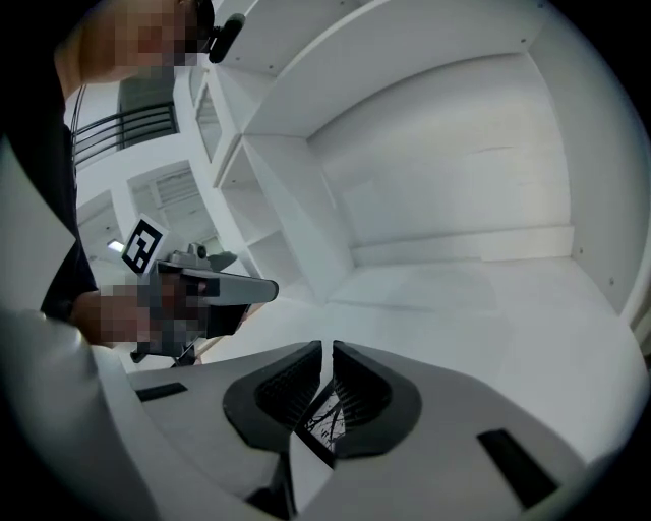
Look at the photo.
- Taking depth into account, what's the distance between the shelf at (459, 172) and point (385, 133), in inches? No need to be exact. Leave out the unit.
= 8
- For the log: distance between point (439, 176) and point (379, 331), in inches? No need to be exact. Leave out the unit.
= 16
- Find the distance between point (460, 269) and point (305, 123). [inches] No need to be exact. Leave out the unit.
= 23
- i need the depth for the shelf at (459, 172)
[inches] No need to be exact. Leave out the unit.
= 11
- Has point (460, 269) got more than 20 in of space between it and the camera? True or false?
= False
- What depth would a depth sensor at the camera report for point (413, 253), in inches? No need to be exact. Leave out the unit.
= 17
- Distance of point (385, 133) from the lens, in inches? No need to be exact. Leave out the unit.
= 13
